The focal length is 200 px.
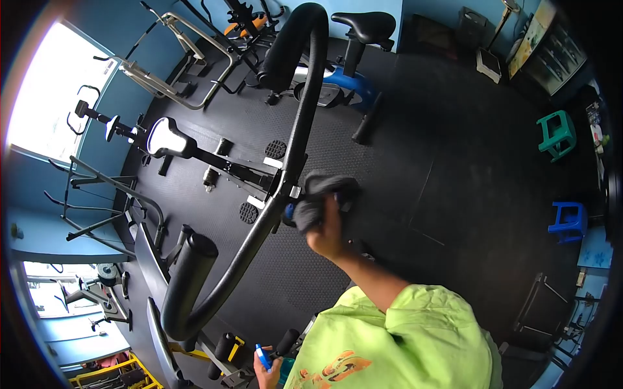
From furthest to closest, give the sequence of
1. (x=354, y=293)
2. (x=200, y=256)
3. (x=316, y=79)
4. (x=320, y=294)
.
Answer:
(x=320, y=294)
(x=354, y=293)
(x=316, y=79)
(x=200, y=256)

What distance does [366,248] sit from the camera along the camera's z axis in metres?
1.239

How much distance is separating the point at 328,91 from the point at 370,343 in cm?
111.6

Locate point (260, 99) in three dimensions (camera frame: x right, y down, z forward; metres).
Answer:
(-0.447, -0.826, 1.511)

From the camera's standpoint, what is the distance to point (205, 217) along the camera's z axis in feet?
4.883

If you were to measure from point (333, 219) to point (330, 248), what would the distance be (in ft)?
0.165

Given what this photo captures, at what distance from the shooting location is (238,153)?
4.900ft

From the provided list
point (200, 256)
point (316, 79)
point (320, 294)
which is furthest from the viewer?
point (320, 294)

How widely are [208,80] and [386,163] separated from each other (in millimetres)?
1954

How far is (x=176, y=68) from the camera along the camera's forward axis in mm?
1754

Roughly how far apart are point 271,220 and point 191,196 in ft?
4.982

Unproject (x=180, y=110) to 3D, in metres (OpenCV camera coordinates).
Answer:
(-1.448, -0.953, 1.691)

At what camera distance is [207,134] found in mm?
1574

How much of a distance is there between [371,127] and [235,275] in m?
1.259

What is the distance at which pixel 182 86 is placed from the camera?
1659 mm

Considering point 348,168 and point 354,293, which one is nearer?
point 354,293

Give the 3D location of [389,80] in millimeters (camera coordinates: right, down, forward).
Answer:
(591, -905, 1281)

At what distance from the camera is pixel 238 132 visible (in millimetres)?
1528

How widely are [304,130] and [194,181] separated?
1571 millimetres

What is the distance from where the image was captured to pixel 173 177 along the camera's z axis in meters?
1.602

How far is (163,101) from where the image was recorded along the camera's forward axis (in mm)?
1839

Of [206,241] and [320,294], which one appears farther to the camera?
[320,294]
